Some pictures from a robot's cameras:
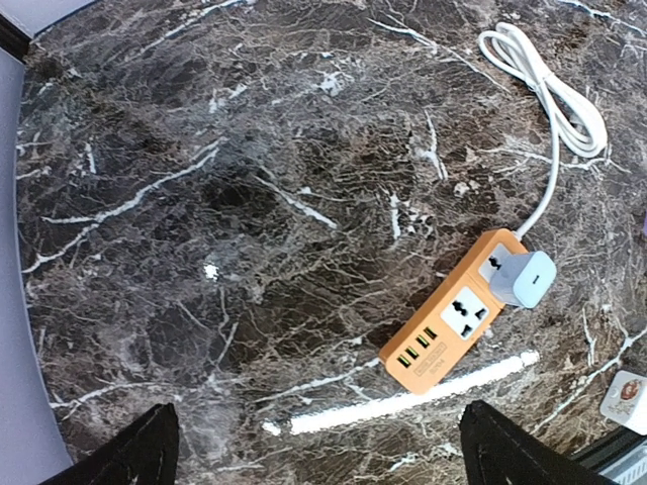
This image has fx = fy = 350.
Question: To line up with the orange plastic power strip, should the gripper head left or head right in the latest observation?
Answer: Right.

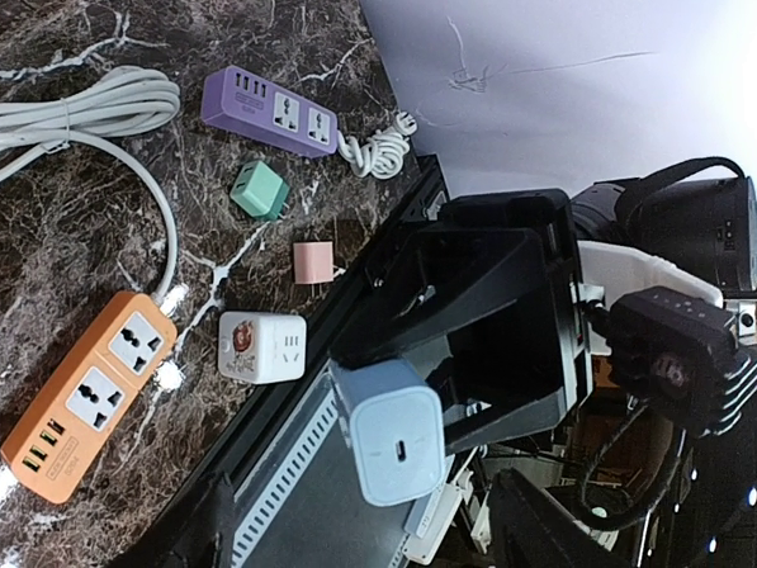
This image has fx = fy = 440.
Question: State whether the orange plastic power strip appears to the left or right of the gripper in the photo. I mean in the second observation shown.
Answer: Left.

